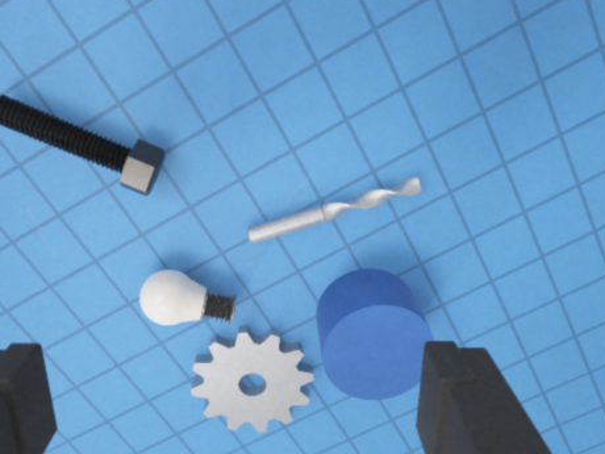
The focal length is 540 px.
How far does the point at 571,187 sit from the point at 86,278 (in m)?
0.221

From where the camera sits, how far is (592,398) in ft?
0.940

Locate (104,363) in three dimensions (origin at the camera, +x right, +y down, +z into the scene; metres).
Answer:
(-0.097, 0.067, 0.262)

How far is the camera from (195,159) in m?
0.228

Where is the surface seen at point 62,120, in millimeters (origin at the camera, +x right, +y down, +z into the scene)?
(-93, -41, 210)

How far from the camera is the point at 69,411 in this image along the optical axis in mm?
272

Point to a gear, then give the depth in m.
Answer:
[251,361], 0.258 m

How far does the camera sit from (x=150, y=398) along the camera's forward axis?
0.271 meters

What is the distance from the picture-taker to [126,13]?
206mm

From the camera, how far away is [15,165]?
0.224 m

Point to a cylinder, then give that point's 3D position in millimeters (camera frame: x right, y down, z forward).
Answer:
(371, 334), at (29, 45, 225)

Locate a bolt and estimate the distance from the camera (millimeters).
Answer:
(83, 144), 209 millimeters

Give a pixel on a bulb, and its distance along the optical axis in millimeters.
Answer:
(182, 300), 228 millimeters

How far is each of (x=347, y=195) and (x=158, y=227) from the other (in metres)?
0.084

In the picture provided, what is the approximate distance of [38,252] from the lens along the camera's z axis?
0.239 metres

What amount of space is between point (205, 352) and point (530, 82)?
189 millimetres

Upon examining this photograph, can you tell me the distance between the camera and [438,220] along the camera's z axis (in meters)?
0.244

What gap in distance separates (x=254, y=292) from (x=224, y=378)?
46 mm
